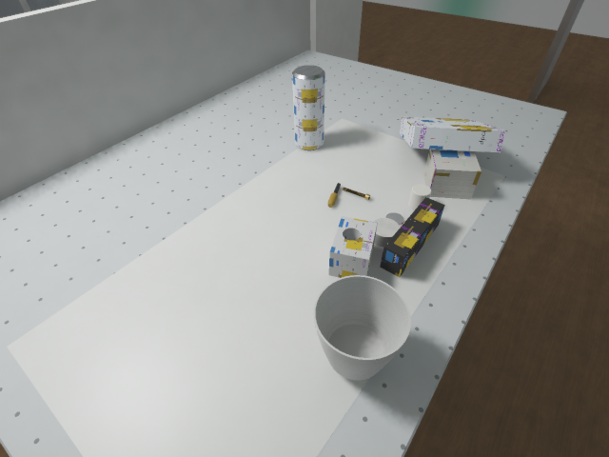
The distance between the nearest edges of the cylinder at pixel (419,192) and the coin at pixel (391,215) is 2.3 cm.
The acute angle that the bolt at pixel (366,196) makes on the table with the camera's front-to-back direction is 57°.
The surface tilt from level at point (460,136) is 68°.
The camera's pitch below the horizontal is 45°.
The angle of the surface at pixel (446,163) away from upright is 90°.
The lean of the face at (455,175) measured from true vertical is 1°.
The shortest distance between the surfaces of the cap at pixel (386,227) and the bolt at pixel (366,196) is 5.8 cm.
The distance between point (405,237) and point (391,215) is 8.9 cm.
